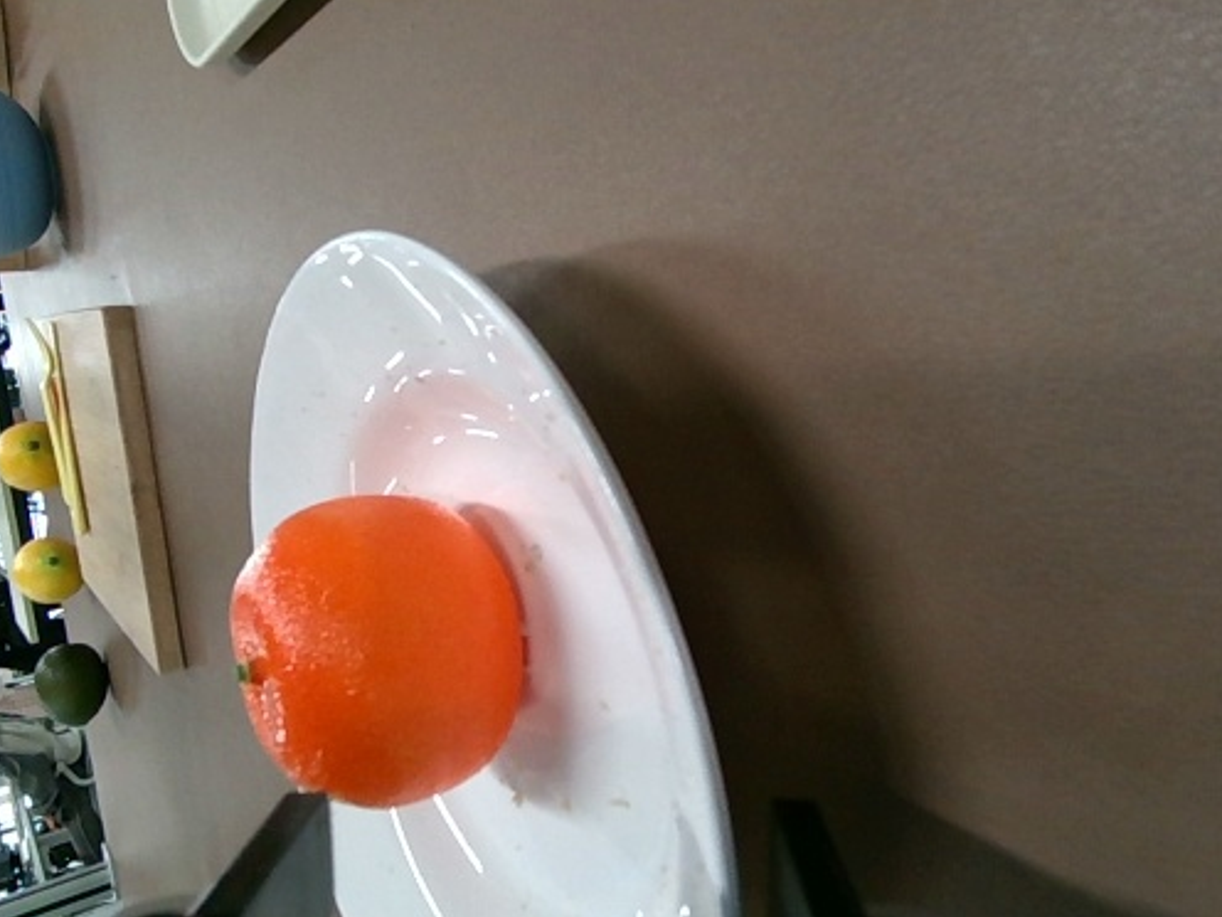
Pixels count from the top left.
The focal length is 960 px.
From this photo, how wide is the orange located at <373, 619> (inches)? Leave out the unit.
2.4
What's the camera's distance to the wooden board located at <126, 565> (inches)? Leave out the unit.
25.6
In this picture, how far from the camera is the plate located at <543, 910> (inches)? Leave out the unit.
9.5
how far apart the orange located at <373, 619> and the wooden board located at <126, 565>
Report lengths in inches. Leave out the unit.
21.2
